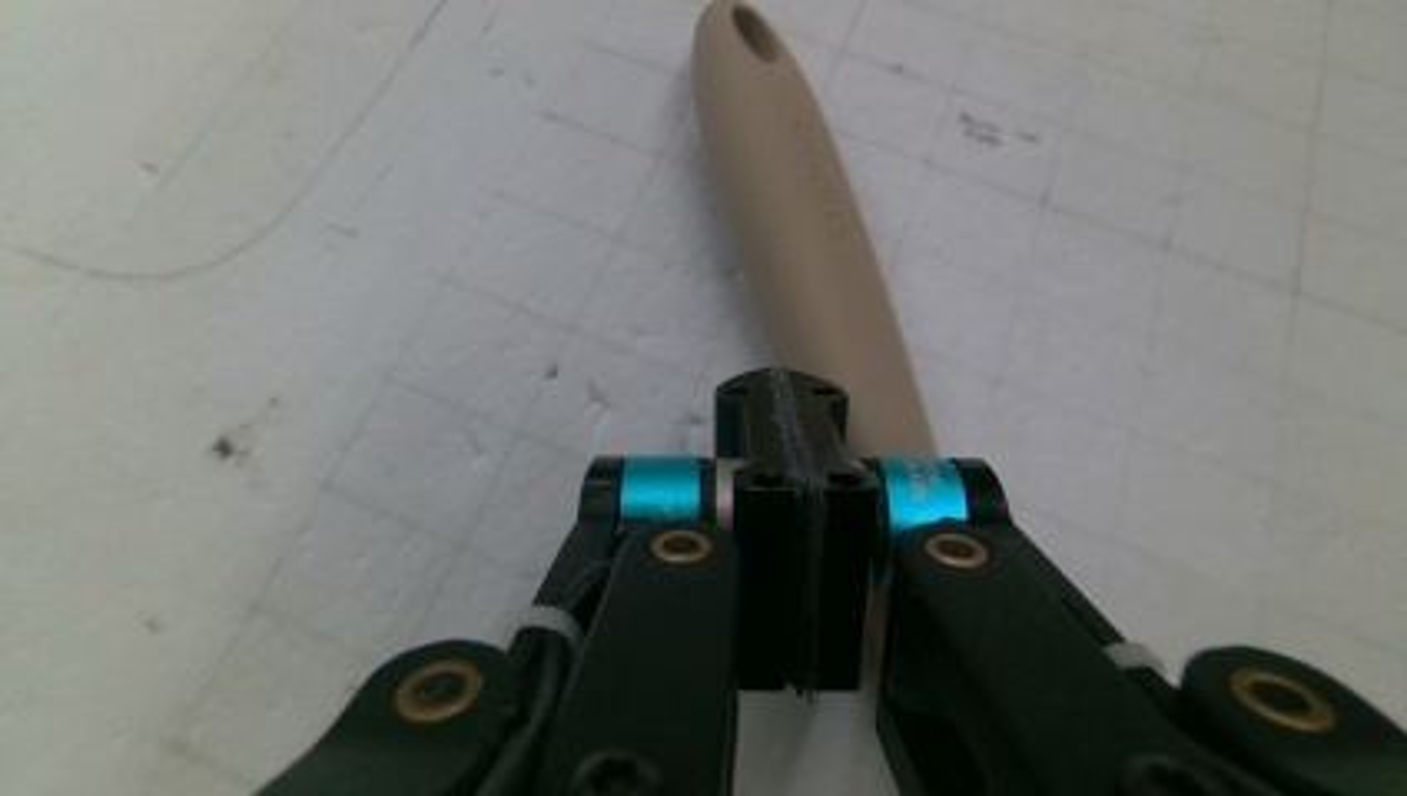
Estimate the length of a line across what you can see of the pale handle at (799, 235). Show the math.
True size: about 1.7 cm
Edge pixels: (744, 254), (857, 216)
Size in the image = sqrt((857 - 744)^2 + (254 - 216)^2) = 119 px
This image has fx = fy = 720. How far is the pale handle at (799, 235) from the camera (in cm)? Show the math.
Distance from the camera = focal length * true size / size in the image = 720 * 1.7 / 119 = 10.3 cm
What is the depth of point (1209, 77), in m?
0.150
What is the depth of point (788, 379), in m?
0.091
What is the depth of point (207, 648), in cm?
10.4
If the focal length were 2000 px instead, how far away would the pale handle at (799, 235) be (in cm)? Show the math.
Distance from the camera = focal length * true size / size in the image = 2000 * 1.7 / 119 = 28.6 cm
